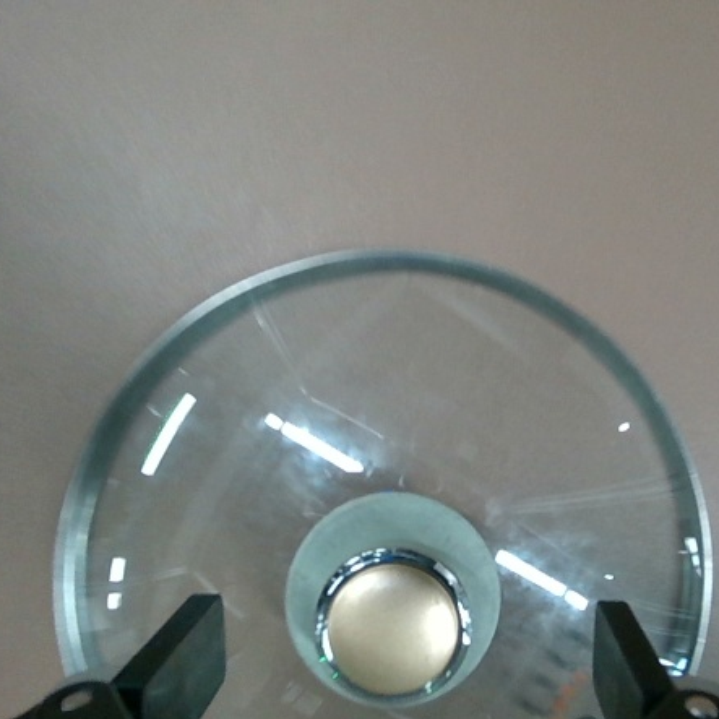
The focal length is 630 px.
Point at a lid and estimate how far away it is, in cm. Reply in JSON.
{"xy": [396, 390], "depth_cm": 24.1}
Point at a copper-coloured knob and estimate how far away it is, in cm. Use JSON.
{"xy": [393, 627], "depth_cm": 18.2}
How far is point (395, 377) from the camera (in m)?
0.241
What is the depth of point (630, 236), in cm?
24.8
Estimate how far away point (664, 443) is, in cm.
24.8
